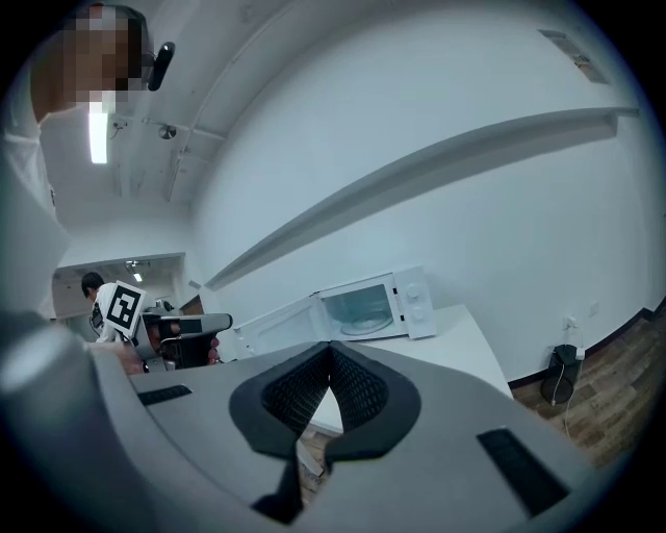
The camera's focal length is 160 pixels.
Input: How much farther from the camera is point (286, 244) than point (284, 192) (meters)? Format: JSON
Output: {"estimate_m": 0.259}
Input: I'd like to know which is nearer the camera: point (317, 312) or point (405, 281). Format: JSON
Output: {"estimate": "point (405, 281)"}
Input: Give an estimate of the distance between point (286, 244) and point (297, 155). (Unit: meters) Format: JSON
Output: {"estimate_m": 0.675}
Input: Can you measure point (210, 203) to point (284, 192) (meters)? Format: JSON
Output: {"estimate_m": 1.558}
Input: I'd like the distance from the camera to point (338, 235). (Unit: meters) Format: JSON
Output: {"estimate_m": 1.012}
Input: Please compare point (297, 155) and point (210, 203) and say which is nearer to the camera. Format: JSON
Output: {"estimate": "point (297, 155)"}
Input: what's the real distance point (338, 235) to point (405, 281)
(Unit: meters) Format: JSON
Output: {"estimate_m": 0.615}
